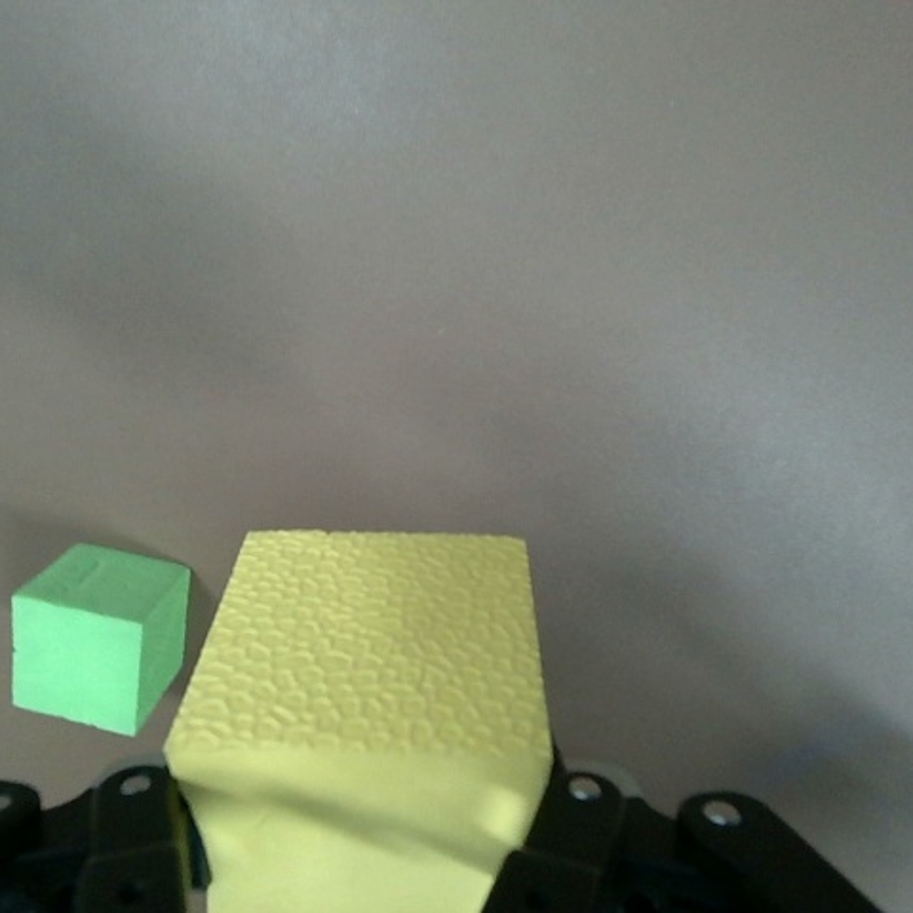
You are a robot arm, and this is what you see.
- camera to the yellow cube at (364, 647) distance pls
Roughly is fine. Reply in plain English.
- Its depth is about 13 cm.
- What depth would a depth sensor at the camera report for the green cube at (97, 638)? Roughly is fine. Reply in plain English.
- Approximately 33 cm.
- Am I right that the green cube at (97, 638) is wider than 4 cm? True or false?
- True.
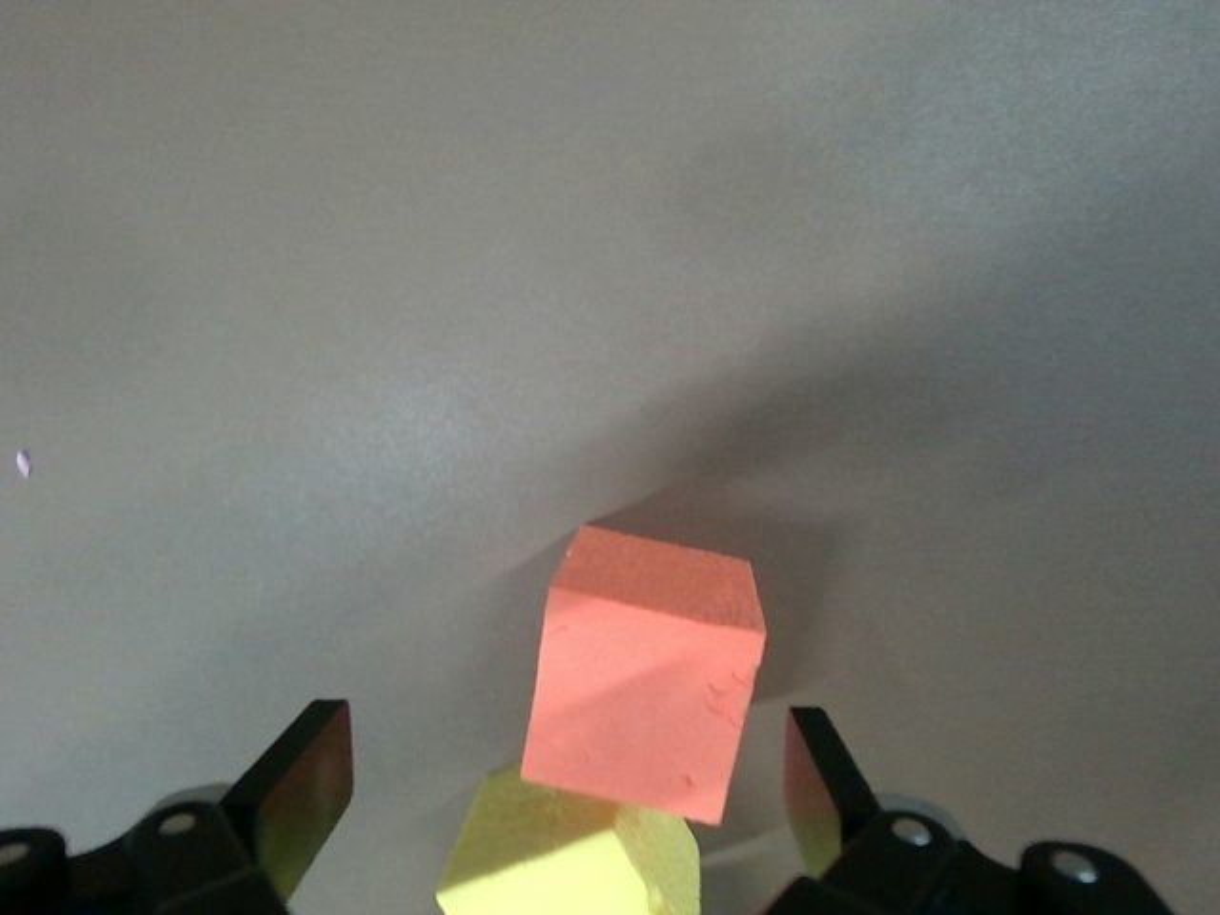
- camera to the yellow cube at (569, 864) distance pls
Roughly is fine. Reply in plain English.
- Its depth is about 22 cm.
- What depth would a depth sensor at the camera report for the orange-red cube at (637, 698)? Roughly is fine. Reply in plain English.
- Approximately 20 cm.
- Am I right that the orange-red cube at (637, 698) is wider than 3 cm? True or false?
- True.
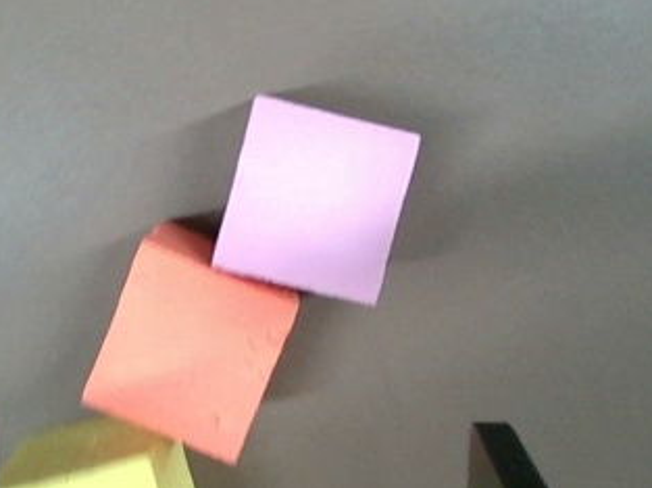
- camera to the crowded orange cube distance pls
Roughly is fine. Reply in plain English.
- Its depth is about 28 cm.
- Am I right that the crowded orange cube is wider than 8 cm? True or false?
- False.
